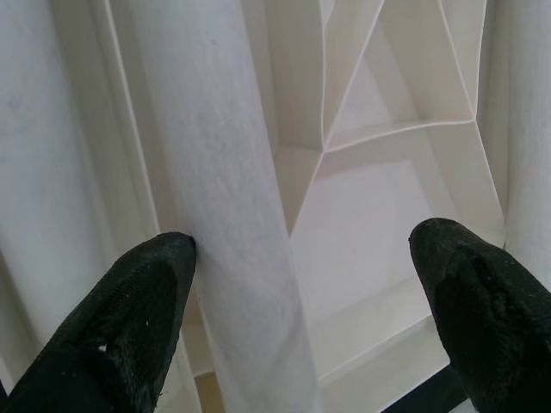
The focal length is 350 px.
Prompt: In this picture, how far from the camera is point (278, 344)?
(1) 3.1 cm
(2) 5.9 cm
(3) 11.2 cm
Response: (3)

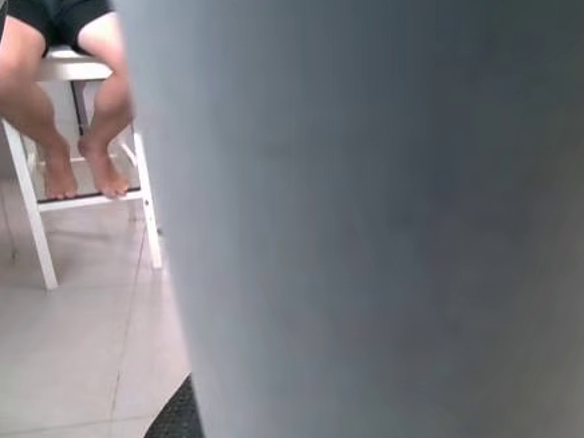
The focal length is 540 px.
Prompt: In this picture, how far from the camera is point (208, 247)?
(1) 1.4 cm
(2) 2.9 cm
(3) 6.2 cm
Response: (3)

